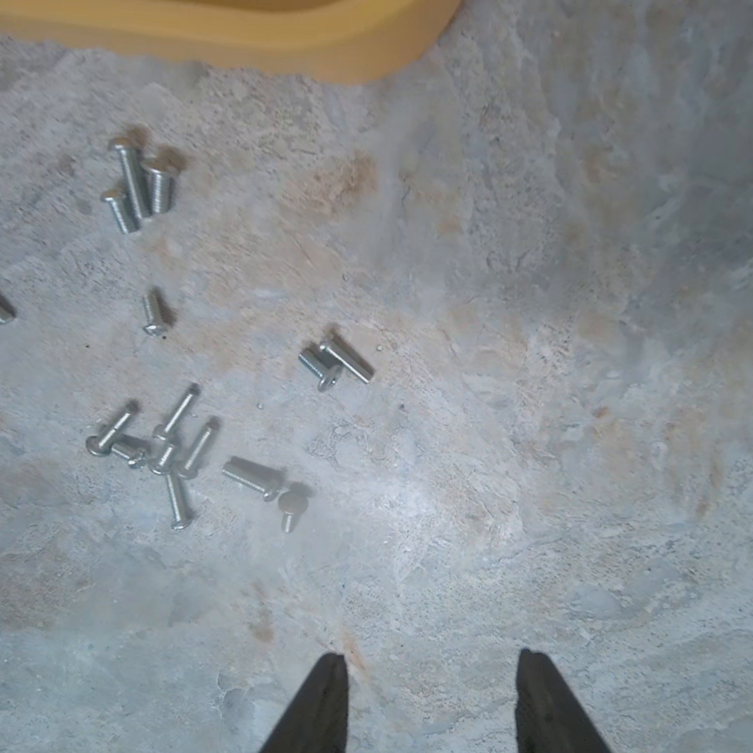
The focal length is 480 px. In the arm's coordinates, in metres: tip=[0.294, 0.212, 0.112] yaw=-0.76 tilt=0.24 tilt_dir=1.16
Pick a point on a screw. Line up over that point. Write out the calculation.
Screw: pixel (99, 443)
Going straight down, the gripper lands at: (455, 474)
Error right in the image ≈ -0.143 m
Error up in the image ≈ 0.010 m
Image right, in the arm's axes = (cos(yaw), sin(yaw)) = (cos(-0.76), sin(-0.76)) = (0.725, -0.689)
Image up, in the arm's axes = (-sin(yaw), cos(yaw)) = (0.689, 0.725)
Move = error right × image right + error up × image up = -0.143 × (0.725, -0.689) + 0.010 × (0.689, 0.725) = (-0.097, 0.106) m
New position = tip + move = (0.294, 0.212) + (-0.097, 0.106) = (0.197, 0.318) m
Distance to move = √((-0.097)² + 0.106²) = 0.144 m
Lined up already (within 0.02 m)? 0.144 ≥ 0.02, so no
